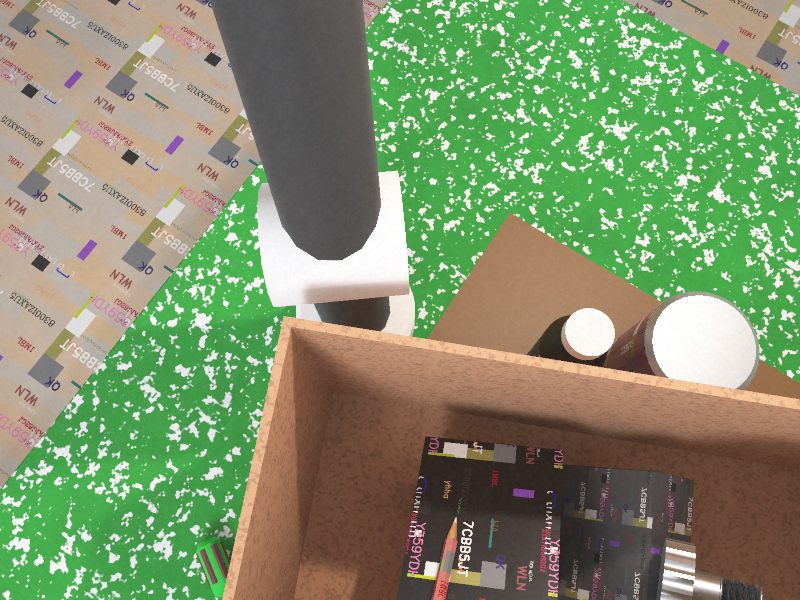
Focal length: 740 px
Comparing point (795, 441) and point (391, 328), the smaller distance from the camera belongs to point (795, 441).
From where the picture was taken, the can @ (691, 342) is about 47.6 centimetres away.
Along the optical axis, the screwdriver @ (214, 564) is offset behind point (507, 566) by 9.4 centimetres.
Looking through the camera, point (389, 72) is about 65.7 centimetres away.
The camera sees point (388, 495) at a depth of 55.6 centimetres.
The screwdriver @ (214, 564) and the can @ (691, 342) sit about 36.3 centimetres from each other.
